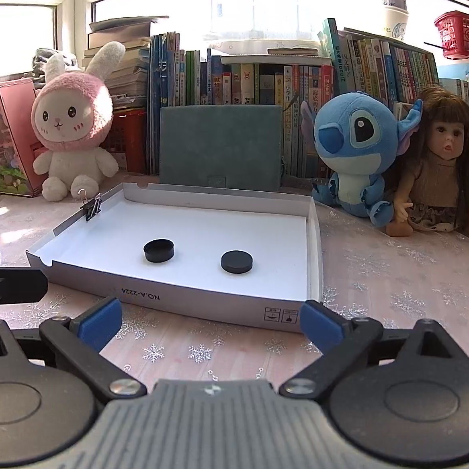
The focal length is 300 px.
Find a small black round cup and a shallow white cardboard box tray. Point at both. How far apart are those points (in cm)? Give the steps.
Small black round cup: at (158, 250), depth ≈ 32.5 cm
Shallow white cardboard box tray: at (96, 275), depth ≈ 25.7 cm
Offset across the image ≈ 5.0 cm
Depth offset = 32.5 - 25.7 = 6.8 cm
Distance = √(offset across the image² + depth offset²) = √(5.0² + 6.8²) = 8.4 cm
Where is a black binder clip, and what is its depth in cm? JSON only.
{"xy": [92, 210], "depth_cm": 39.2}
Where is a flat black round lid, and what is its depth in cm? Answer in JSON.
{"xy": [236, 262], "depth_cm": 31.0}
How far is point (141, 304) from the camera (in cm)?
25.9
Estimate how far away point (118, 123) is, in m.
0.560
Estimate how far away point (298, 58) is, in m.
0.460
